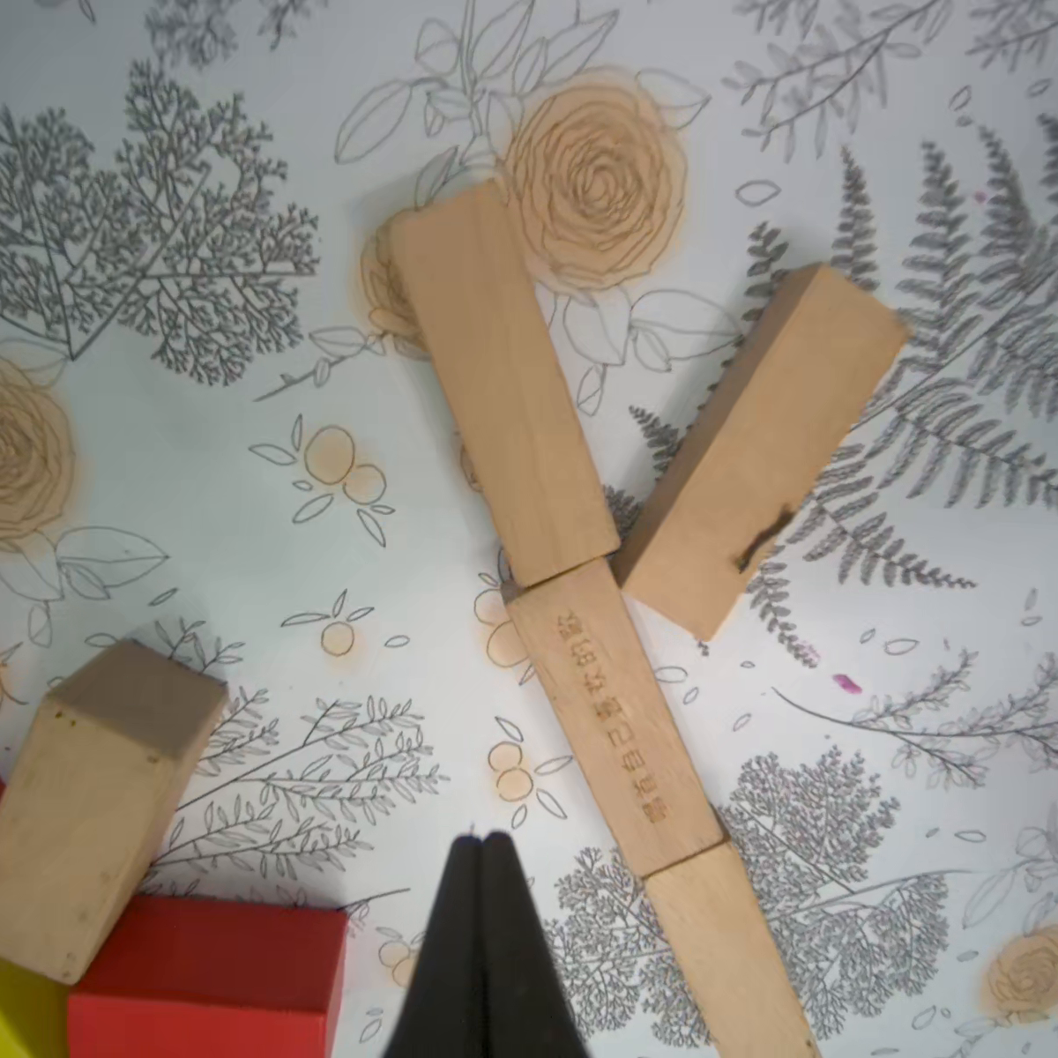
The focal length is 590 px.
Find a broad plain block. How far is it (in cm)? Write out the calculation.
Location: (572, 611)
Edge pixels: (553, 578), (681, 858)
Span in the image = sqrt((681 - 553)**2 + (858 - 578)**2) = 308 px
True span ~ 7.4 cm
Distance = focal length * true span / span in the image = 590 * 7.4 / 308 = 14.2 cm
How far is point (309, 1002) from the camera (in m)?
0.136
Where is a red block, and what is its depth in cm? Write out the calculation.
Location: (213, 979)
Edge pixels: (84, 976), (343, 976)
Span in the image = 343 - 84 = 259 px
True span ~ 5.8 cm
Distance = focal length * true span / span in the image = 590 * 5.8 / 259 = 13.2 cm
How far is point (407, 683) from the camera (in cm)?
14.9
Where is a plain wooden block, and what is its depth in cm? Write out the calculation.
Location: (795, 387)
Edge pixels: (701, 412), (813, 484)
Span in the image = sqrt((813 - 701)**2 + (484 - 412)**2) = 133 px
True span ~ 2.8 cm
Distance = focal length * true span / span in the image = 590 * 2.8 / 133 = 12.4 cm
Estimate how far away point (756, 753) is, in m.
0.156
